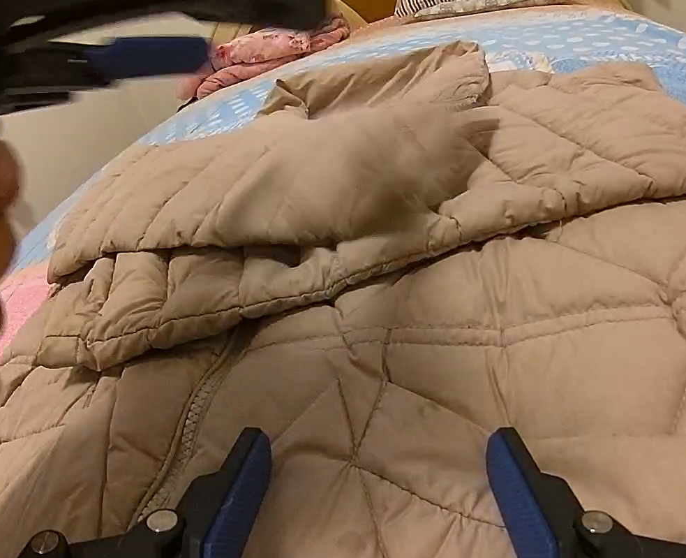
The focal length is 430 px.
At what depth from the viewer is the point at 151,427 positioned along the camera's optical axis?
148mm

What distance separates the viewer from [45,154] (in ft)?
5.385

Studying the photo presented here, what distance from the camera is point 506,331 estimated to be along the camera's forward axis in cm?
12.6

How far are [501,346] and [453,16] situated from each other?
1.398 m

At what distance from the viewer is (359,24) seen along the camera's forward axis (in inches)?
61.23

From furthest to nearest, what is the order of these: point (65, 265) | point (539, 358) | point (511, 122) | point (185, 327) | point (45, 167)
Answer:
point (45, 167) → point (65, 265) → point (511, 122) → point (185, 327) → point (539, 358)

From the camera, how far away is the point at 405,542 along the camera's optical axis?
0.089 metres

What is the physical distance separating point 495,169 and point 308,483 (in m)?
0.165

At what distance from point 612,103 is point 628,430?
0.211m

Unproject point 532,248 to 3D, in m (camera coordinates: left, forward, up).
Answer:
(-0.069, 0.148, 0.012)

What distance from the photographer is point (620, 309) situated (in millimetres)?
112

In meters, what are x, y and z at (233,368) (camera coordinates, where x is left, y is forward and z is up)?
(0.043, 0.163, -0.034)

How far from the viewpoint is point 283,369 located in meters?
0.151

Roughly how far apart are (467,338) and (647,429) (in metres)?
0.063

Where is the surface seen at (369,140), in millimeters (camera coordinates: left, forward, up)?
(-12, 199, 67)

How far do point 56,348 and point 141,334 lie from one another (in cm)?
5.3

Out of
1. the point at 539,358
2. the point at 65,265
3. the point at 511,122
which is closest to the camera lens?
the point at 539,358

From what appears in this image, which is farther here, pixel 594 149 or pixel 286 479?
pixel 594 149

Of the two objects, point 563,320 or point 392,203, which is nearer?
point 563,320

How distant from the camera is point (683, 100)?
0.276m

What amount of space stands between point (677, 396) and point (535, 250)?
7.5 centimetres

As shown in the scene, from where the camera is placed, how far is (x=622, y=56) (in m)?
0.421

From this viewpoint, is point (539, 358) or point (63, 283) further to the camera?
point (63, 283)
